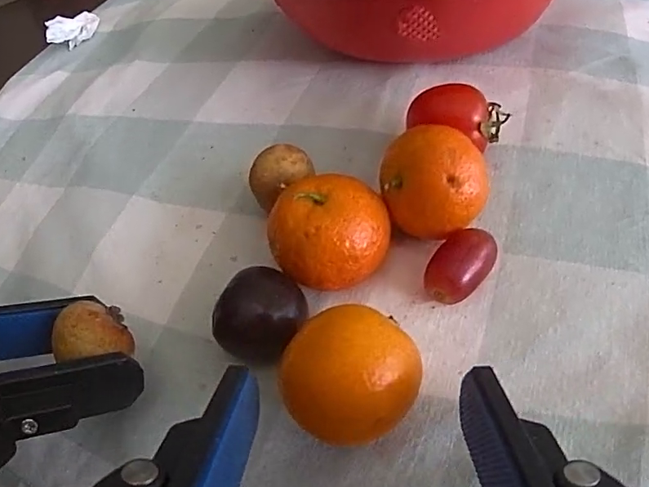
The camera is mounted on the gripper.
In a top-to-bottom list of what's in the photo, would the red tomato at <449, 113> be placed ahead of the little red fruit at <460, 263>?

Yes.

Would pulling the dark plum at <260, 313> toward the red tomato at <449, 113> mean dragging it to the right in the image?

Yes.

To push the red tomato at <449, 113> toward the dark plum at <260, 313>, should I put my hand on the left or right side of the red tomato at <449, 113>, as seen from the camera?

Right.

Is the little red fruit at <460, 263> closest to the right or left edge of the photo?

Right.

